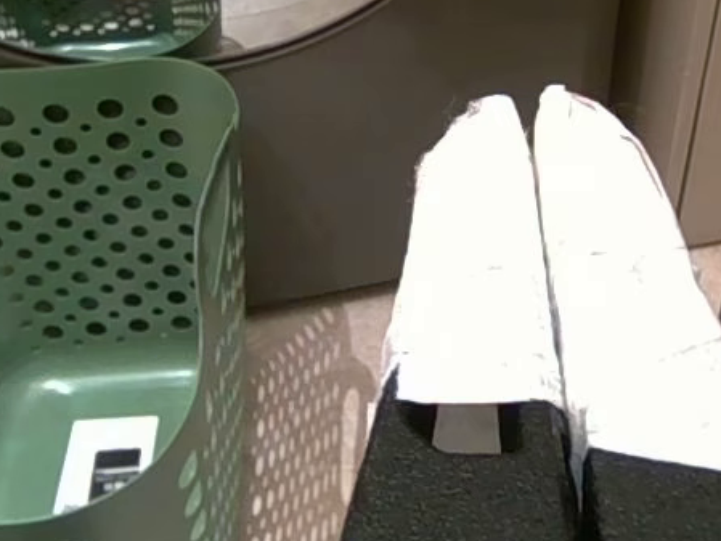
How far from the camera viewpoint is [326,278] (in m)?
0.96

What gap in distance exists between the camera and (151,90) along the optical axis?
2.464ft

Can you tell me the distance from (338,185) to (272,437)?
8.44 inches

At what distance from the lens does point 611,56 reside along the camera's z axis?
34.03 inches

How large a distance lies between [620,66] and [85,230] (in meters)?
0.47

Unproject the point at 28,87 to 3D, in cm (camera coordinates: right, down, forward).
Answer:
(-23.4, -13.0, 74.4)

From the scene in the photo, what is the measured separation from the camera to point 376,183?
882mm

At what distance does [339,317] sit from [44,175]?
297mm

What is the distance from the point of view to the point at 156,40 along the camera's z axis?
73.1cm

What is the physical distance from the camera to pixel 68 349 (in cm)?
92.5

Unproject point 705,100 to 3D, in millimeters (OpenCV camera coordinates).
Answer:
(292, -144, 852)

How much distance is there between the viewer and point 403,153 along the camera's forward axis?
0.87 meters

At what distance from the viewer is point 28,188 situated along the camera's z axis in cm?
80.6

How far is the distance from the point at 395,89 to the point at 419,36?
0.05 m

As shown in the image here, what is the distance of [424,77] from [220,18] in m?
0.17

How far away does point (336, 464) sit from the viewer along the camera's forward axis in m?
0.87

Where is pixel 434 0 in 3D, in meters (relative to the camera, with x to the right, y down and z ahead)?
(0.055, -0.202, 0.760)
